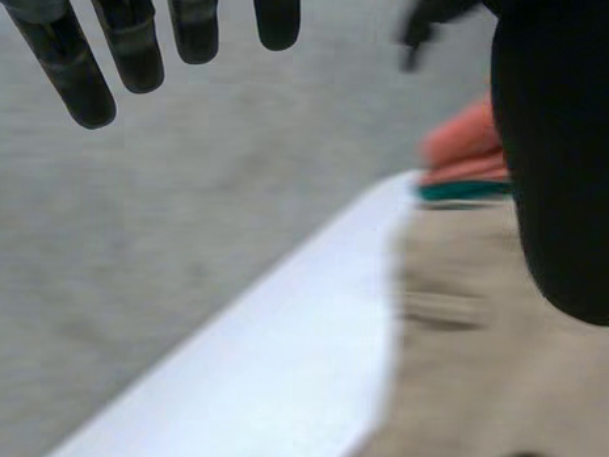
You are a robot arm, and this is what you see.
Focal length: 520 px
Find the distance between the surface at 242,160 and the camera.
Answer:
83.4 centimeters
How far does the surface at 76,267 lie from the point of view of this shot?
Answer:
65.9 centimeters
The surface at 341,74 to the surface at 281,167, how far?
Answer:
25.0 centimeters
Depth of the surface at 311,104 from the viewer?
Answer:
94.0 centimeters
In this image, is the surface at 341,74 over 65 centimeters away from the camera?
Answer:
yes
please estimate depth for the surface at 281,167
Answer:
88.2 centimeters
